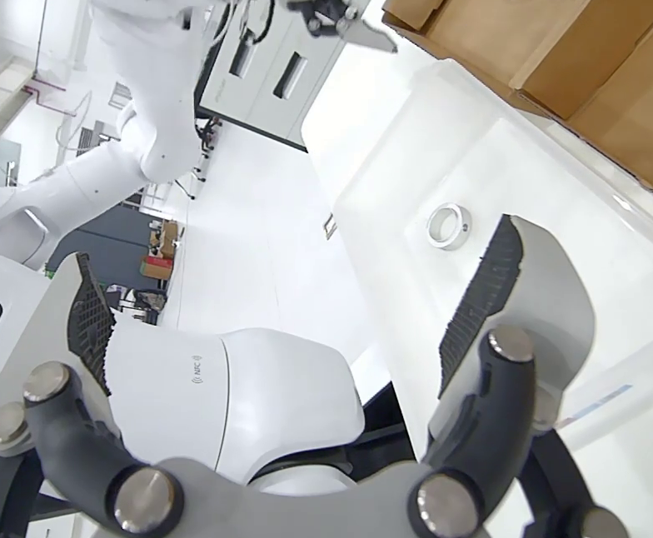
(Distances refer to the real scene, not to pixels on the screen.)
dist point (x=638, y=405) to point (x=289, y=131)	99.5 centimeters
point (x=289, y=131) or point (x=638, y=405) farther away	point (x=289, y=131)
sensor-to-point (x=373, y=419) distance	96.2 centimeters
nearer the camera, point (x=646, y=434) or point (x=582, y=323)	point (x=582, y=323)
